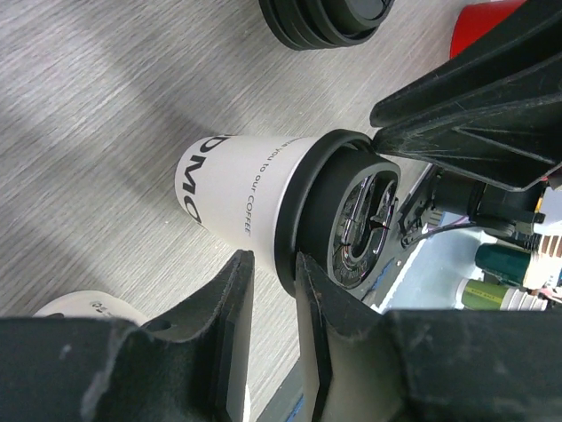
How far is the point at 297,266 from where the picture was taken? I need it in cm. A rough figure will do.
13cm
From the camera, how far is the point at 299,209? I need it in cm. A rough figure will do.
14cm
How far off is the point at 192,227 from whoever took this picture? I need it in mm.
250mm
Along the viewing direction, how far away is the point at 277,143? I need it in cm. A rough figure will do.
17cm
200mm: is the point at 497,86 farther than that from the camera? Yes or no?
no
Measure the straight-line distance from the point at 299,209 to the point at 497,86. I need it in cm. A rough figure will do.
10cm
